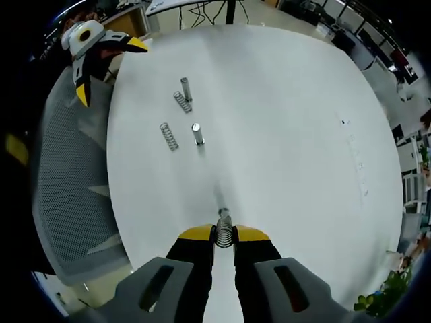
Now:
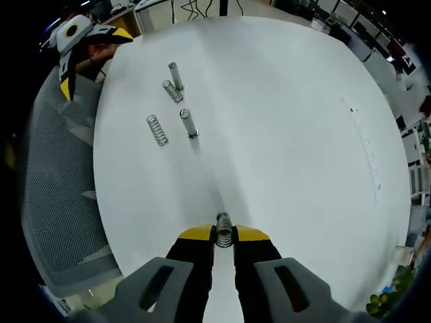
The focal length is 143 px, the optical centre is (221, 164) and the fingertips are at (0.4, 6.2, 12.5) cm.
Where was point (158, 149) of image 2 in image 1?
[169, 153]
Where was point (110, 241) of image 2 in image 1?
[121, 232]
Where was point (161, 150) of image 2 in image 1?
[172, 154]
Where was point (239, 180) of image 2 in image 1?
[238, 183]
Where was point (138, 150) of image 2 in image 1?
[151, 153]
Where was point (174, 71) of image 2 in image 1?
[185, 85]
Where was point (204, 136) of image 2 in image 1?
[209, 144]
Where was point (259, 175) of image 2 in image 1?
[255, 181]
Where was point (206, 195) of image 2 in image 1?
[210, 196]
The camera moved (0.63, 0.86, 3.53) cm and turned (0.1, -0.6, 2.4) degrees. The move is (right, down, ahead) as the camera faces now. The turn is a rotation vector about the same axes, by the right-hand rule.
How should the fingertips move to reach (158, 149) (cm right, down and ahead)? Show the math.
Same point in image 1: (169, 153)
Lens distortion: too large to triangulate
Estimated depth ≈ 19.6 cm
Right of the camera ≈ -9.2 cm
Down from the camera ≈ -2.3 cm
Offset = (right, down, depth) − fingertips = (-9.2, -2.3, 19.6) − (0.4, 6.2, 12.5) = (-9.6, -8.5, 7.1) cm
Between the fingers? no
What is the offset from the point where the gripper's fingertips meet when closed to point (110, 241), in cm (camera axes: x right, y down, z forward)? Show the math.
Same point in image 1: (121, 232)
Lens distortion: too large to triangulate
Estimated depth ≈ 16.2 cm
Right of the camera ≈ -18.8 cm
Down from the camera ≈ 13.1 cm
Offset = (right, down, depth) − fingertips = (-18.8, 13.1, 16.2) − (0.4, 6.2, 12.5) = (-19.2, 6.9, 3.7) cm
Between the fingers? no
